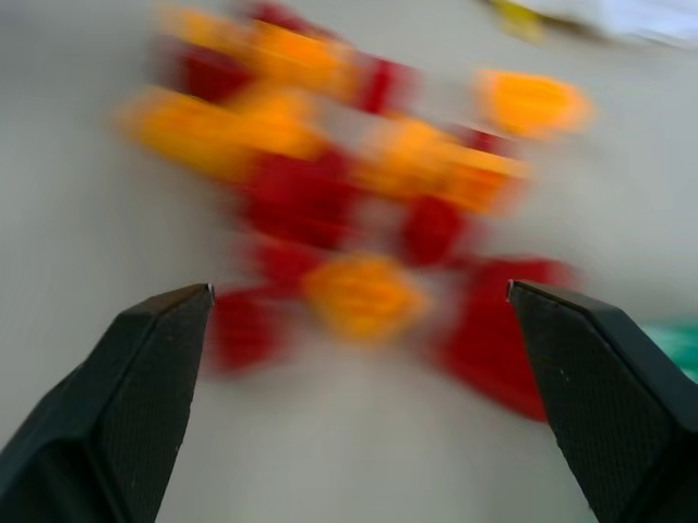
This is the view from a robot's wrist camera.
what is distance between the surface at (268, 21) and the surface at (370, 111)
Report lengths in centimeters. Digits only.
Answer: 9.2
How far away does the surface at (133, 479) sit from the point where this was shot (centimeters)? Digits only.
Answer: 6.4
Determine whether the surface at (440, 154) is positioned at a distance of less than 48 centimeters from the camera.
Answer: Yes.
